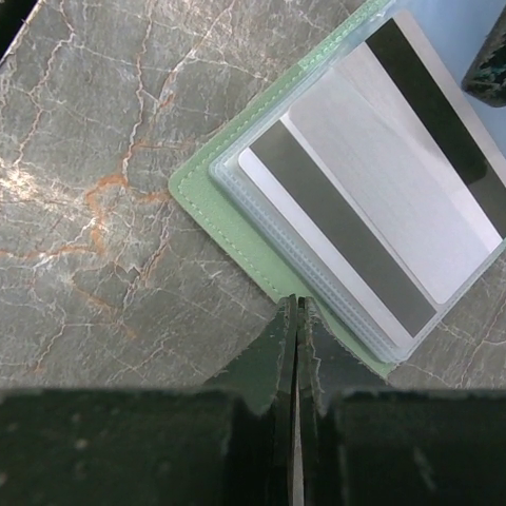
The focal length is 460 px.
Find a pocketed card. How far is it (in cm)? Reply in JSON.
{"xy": [377, 169], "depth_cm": 14.7}
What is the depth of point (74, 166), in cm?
13.6
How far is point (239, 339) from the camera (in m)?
0.158
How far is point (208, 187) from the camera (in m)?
0.140
